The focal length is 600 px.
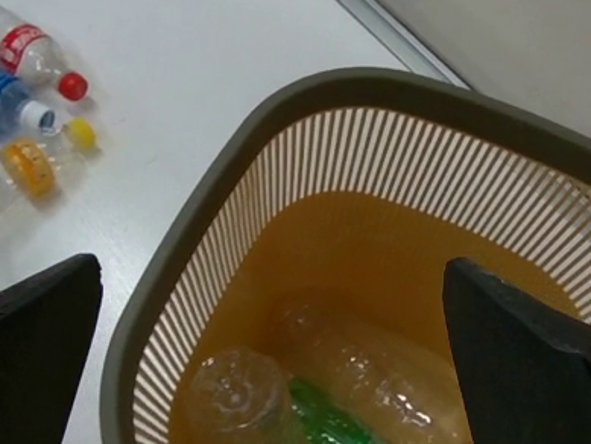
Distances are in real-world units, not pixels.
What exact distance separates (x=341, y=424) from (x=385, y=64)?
1.436 feet

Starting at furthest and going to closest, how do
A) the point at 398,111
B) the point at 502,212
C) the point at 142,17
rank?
the point at 142,17 → the point at 502,212 → the point at 398,111

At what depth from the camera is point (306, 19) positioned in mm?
750

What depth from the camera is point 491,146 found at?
32.7cm

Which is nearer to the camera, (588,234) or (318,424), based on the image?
(588,234)

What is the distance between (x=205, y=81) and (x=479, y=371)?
24.37 inches

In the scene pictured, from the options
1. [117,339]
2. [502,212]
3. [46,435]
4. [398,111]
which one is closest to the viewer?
[46,435]

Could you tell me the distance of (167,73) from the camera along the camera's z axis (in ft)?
2.28

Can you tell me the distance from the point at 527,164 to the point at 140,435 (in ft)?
0.78

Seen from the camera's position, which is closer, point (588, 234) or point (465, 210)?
point (588, 234)

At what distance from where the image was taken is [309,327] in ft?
1.65

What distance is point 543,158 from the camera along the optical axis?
1.039 feet

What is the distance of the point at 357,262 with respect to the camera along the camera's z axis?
468 millimetres

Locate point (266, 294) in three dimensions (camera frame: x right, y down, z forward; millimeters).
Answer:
(-22, 54, 451)

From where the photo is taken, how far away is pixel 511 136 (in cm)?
31.6

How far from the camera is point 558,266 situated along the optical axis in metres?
0.37

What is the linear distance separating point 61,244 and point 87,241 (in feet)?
0.08

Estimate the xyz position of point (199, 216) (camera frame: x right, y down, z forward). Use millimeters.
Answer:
(-45, -3, 281)

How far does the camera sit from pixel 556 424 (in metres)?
0.09

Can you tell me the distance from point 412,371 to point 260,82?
1.223ft

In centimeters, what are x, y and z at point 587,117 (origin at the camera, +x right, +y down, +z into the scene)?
(29.6, -10.6, 59.8)

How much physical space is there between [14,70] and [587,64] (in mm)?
587
